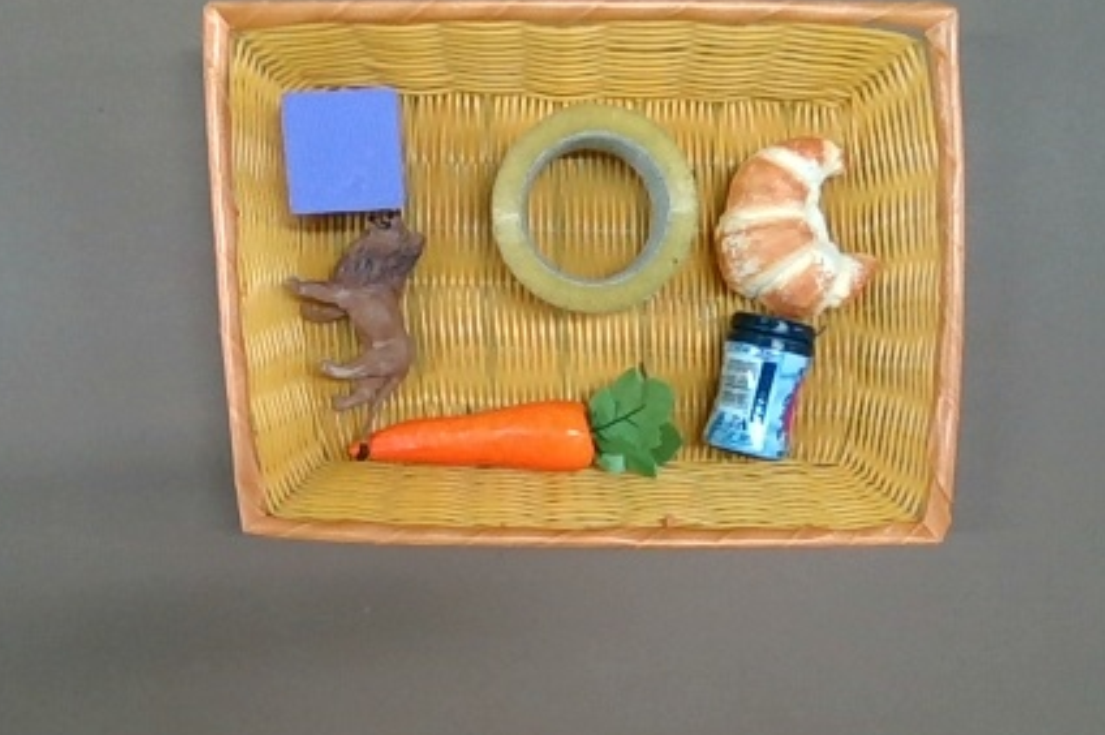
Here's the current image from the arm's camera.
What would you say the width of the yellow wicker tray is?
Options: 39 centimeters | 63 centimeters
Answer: 39 centimeters
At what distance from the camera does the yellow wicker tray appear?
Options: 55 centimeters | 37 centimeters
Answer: 55 centimeters
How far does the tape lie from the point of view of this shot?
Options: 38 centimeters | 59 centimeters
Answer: 59 centimeters
